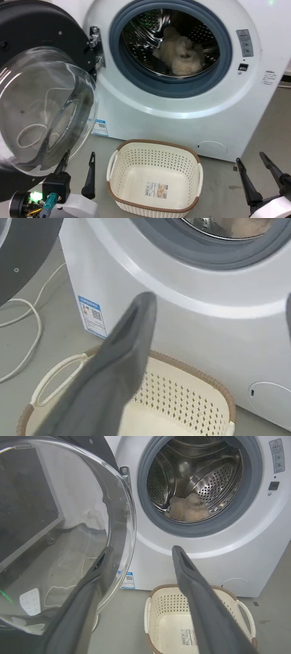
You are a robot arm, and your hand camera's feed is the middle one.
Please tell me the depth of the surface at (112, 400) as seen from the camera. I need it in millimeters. The depth of the surface at (112, 400) is 80 millimeters.
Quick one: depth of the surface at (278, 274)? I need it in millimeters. In camera coordinates, the surface at (278, 274) has a depth of 425 millimeters.
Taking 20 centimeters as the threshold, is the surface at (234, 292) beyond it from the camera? Yes.
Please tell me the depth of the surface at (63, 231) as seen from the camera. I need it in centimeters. Looking through the camera, the surface at (63, 231) is about 66.8 centimeters away.
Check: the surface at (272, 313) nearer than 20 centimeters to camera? No.
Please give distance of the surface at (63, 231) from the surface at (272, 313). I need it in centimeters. A string stretched from the surface at (63, 231) to the surface at (272, 313) would measure 44.4 centimeters.
